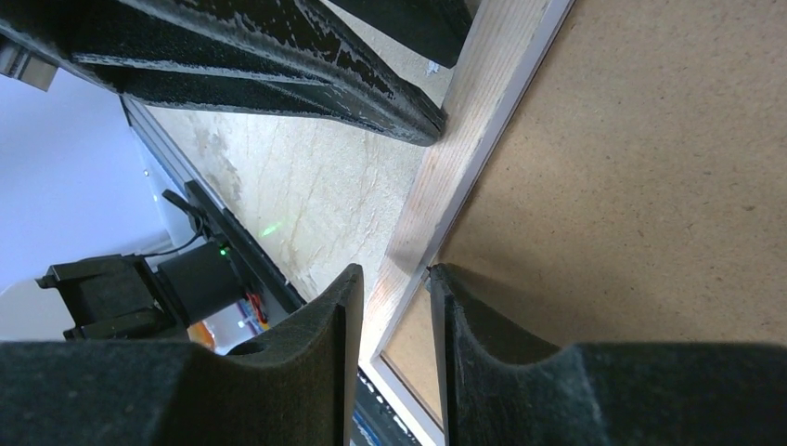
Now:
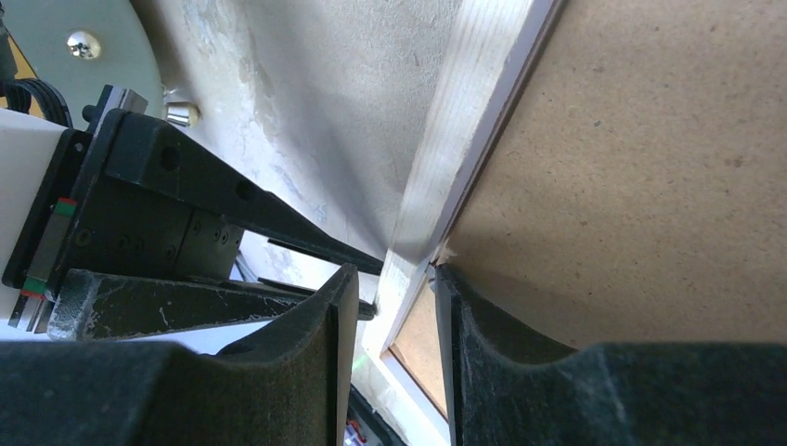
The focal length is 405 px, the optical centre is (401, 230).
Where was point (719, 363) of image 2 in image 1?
on the gripper
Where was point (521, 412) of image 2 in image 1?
on the gripper
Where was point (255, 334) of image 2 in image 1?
on the gripper
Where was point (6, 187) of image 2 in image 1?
out of view
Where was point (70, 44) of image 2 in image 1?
out of view
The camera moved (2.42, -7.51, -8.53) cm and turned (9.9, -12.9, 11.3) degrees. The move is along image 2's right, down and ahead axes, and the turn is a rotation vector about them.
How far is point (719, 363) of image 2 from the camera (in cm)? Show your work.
Match in image 1: it moves with the camera, so can't triangulate
Estimated depth ≈ 3.3 cm
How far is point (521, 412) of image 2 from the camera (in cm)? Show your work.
Match in image 1: it moves with the camera, so can't triangulate
Estimated depth ≈ 5.3 cm
